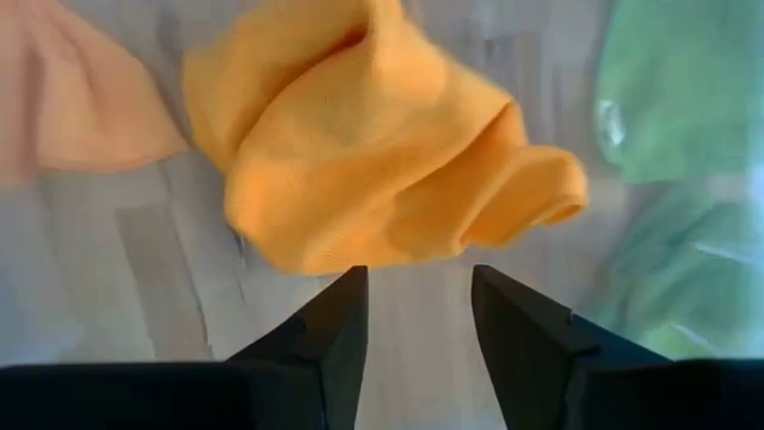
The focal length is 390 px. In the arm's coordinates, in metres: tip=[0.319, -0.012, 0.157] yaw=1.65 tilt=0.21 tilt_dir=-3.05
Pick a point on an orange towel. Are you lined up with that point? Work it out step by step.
Orange towel: at (364, 142)
Going straight down, the gripper lands at: (406, 215)
Offset right in the picture ≈ -0.023 m
Offset up in the picture ≈ 0.042 m
Picture right, in the arm's axes = (cos(yaw), sin(yaw)) = (cos(1.65), sin(1.65)) = (-0.079, 0.997)
Picture up, in the arm's axes = (-sin(yaw), cos(yaw)) = (-0.997, -0.079)
Move = offset right × picture right + offset up × picture up = -0.023 × (-0.079, 0.997) + 0.042 × (-0.997, -0.079) = (-0.040, -0.026) m
Goal = tip + move = (0.319, -0.012) + (-0.040, -0.026) = (0.279, -0.038) m
Distance to move = √((-0.040)² + (-0.026)²) = 0.048 m
Lined up (within 0.02 m)? 0.048 ≥ 0.02, so no
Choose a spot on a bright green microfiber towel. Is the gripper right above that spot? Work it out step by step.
Bright green microfiber towel: at (681, 84)
Going straight down, the gripper lands at: (406, 215)
Offset right in the picture ≈ 0.186 m
Offset up in the picture ≈ 0.086 m
Picture right, in the arm's axes = (cos(yaw), sin(yaw)) = (cos(1.65), sin(1.65)) = (-0.079, 0.997)
Picture up, in the arm's axes = (-sin(yaw), cos(yaw)) = (-0.997, -0.079)
Move = offset right × picture right + offset up × picture up = 0.186 × (-0.079, 0.997) + 0.086 × (-0.997, -0.079) = (-0.100, 0.179) m
Goal = tip + move = (0.319, -0.012) + (-0.100, 0.179) = (0.219, 0.167) m
Distance to move = √((-0.100)² + 0.179²) = 0.205 m
Lined up (within 0.02 m)? 0.205 ≥ 0.02, so no
